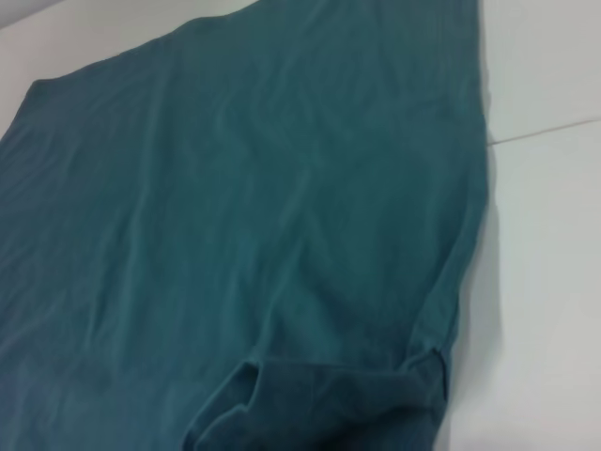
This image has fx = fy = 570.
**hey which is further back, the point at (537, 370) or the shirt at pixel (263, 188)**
shirt at pixel (263, 188)

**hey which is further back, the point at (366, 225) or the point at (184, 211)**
point at (184, 211)

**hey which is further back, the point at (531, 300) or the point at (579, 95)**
point at (579, 95)

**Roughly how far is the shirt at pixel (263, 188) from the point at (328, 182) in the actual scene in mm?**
49

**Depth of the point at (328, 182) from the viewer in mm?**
355

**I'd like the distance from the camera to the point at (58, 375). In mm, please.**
344

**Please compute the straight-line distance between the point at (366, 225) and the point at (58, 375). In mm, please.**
205

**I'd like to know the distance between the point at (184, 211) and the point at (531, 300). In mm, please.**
242

